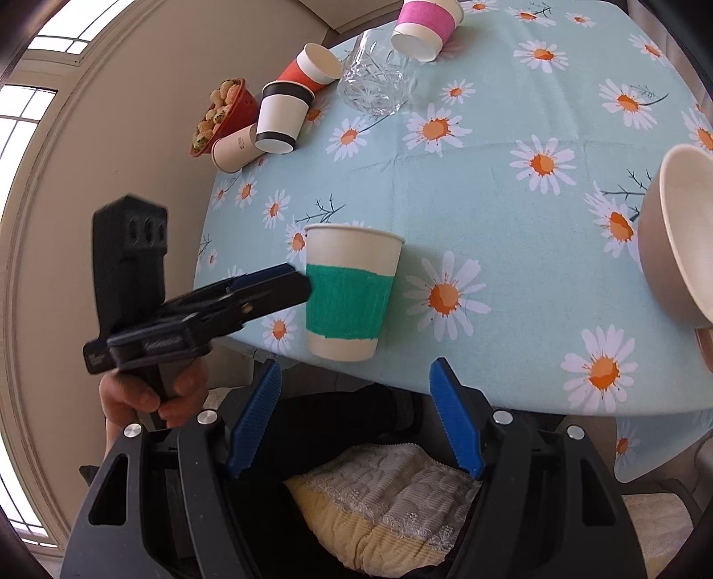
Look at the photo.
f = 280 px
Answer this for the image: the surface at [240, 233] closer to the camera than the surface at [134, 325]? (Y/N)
N.
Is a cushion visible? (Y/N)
Y.
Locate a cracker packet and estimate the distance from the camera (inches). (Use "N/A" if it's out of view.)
N/A
